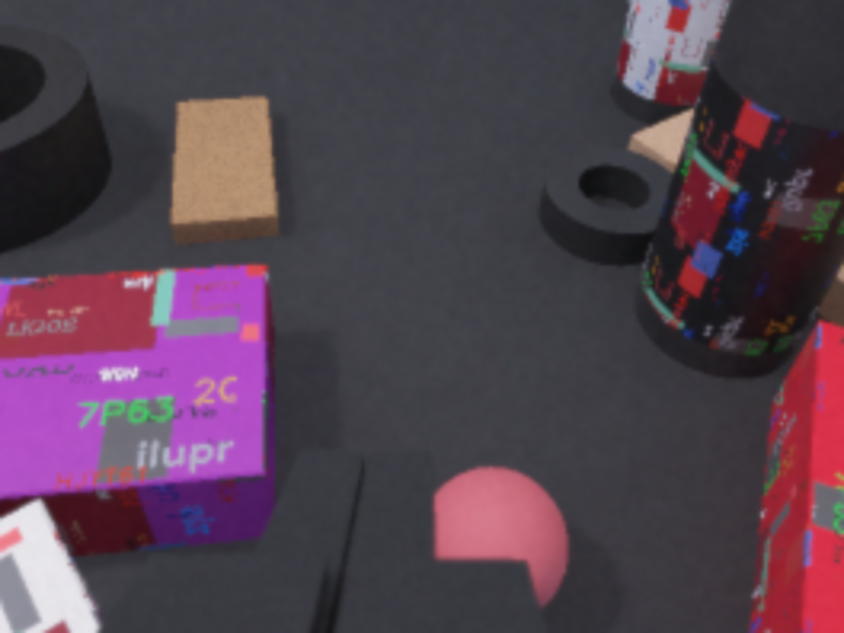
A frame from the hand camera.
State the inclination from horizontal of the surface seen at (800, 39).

64°

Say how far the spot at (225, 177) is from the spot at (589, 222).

16.1 centimetres

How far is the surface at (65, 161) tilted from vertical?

0°

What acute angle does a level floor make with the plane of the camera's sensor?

42°

